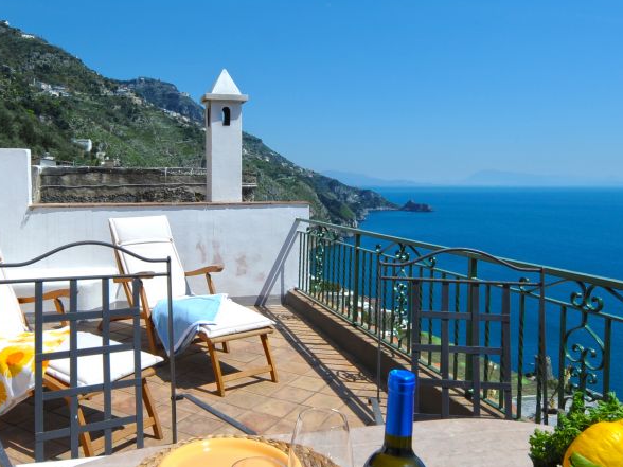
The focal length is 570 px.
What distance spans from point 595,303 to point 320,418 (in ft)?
6.84

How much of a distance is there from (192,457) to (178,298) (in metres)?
3.53

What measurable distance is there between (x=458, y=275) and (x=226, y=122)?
11.9 ft

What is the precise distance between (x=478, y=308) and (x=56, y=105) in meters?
29.4

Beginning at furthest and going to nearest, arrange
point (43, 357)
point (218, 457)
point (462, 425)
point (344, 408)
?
point (344, 408) > point (43, 357) > point (462, 425) > point (218, 457)

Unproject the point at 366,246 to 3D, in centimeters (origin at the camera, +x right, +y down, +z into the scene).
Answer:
(46, 10, 508)

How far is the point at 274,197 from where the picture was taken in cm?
679

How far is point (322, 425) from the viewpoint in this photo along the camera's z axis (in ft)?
3.42

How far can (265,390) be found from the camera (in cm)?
395

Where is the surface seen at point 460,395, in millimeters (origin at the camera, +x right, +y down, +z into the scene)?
(857, 937, 3482)

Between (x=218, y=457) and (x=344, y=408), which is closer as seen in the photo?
(x=218, y=457)

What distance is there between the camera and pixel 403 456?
75cm

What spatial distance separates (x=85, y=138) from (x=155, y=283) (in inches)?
894

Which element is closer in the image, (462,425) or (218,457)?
(218,457)

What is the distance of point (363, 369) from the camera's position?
4.49m

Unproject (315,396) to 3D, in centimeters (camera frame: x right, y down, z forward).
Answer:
(1, 108, 390)

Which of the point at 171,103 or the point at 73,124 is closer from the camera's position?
the point at 73,124

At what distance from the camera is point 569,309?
277 cm

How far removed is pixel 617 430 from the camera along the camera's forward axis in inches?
35.4

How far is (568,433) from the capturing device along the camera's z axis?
0.96m

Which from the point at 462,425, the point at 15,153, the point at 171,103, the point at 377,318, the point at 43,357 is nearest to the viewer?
the point at 462,425

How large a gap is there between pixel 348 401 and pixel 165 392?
1.23m

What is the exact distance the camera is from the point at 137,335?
7.05 ft
